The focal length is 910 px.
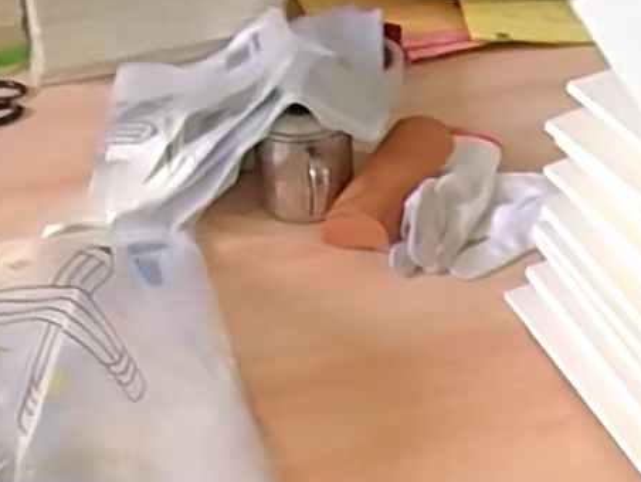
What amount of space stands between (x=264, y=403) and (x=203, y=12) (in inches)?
20.94

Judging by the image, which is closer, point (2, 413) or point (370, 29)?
point (2, 413)

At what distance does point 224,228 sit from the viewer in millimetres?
775

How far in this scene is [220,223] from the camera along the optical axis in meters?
0.779

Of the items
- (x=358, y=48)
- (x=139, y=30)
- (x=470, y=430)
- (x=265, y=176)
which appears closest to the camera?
(x=470, y=430)

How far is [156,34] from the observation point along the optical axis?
0.987 meters

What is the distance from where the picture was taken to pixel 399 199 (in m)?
0.735

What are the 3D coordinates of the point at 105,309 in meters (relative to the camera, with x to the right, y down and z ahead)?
(-0.119, 0.038, 0.503)

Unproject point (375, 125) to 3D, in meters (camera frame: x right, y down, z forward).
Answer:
(0.044, -0.093, 0.738)

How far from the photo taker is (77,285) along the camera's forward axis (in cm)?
50.4

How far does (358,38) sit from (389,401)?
1.429ft

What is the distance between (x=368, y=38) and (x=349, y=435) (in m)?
0.470

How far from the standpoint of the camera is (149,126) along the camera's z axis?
0.823m

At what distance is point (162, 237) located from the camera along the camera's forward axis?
2.439 feet

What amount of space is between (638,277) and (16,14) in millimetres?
740

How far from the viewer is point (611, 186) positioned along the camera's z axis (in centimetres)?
57.1

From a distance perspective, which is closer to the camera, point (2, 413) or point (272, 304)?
point (2, 413)

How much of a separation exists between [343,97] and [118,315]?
0.328 meters

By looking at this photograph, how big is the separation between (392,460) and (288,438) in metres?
0.068

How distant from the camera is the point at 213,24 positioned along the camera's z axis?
3.275ft

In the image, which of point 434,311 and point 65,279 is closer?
point 65,279

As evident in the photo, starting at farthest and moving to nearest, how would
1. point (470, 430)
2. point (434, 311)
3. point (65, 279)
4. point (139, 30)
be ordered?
point (139, 30), point (434, 311), point (470, 430), point (65, 279)

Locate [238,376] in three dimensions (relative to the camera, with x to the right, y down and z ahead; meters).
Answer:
(-0.057, 0.095, 0.631)
